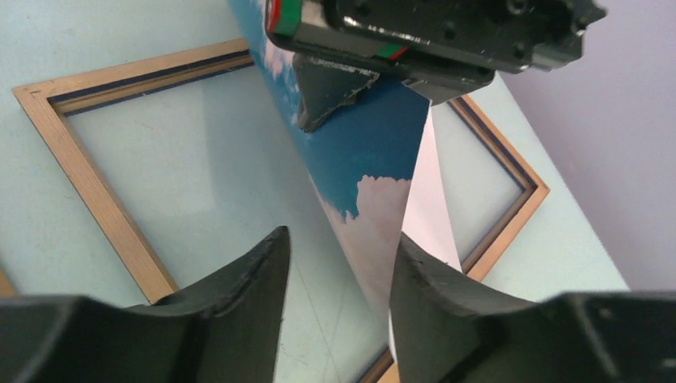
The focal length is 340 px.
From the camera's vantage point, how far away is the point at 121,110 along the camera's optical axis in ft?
0.93

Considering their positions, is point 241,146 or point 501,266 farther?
point 501,266

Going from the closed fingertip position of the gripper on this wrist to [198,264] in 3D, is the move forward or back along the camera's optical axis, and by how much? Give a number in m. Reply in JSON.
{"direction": "forward", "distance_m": 0.104}

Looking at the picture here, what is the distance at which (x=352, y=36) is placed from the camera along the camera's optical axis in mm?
67

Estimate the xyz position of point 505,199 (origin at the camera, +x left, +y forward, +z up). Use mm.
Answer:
(-209, 428, -8)

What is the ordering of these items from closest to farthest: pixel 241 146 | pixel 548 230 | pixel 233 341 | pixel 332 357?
pixel 233 341 < pixel 332 357 < pixel 241 146 < pixel 548 230

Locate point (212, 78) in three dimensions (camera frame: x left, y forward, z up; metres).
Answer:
(0.124, 0.333, 0.112)

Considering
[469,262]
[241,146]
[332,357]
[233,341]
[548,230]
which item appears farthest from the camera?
[548,230]

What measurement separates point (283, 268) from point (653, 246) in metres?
0.56

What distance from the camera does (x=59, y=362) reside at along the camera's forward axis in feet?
0.10

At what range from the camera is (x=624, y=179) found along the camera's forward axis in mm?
476

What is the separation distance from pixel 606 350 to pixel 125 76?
33.4 centimetres

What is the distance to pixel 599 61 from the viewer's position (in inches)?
18.93

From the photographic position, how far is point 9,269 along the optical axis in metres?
0.21

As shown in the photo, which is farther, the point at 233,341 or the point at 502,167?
the point at 502,167

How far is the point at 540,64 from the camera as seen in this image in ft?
0.27

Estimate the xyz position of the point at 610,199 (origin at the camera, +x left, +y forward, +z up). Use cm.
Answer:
(-39.4, 49.4, -1.0)

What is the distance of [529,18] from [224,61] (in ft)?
1.05

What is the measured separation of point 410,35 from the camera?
0.07 meters

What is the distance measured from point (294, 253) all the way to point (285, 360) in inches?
3.20

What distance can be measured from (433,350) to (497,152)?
438mm

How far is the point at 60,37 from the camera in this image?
28.9cm

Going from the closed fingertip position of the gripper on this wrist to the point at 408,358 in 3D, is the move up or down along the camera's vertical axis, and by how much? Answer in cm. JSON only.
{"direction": "down", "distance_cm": 2.8}

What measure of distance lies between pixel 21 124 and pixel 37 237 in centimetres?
9.0

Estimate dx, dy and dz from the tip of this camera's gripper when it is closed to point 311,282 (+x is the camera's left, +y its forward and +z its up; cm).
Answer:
(2.2, 13.3, -5.6)

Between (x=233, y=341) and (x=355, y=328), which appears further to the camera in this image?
(x=355, y=328)

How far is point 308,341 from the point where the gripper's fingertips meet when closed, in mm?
148
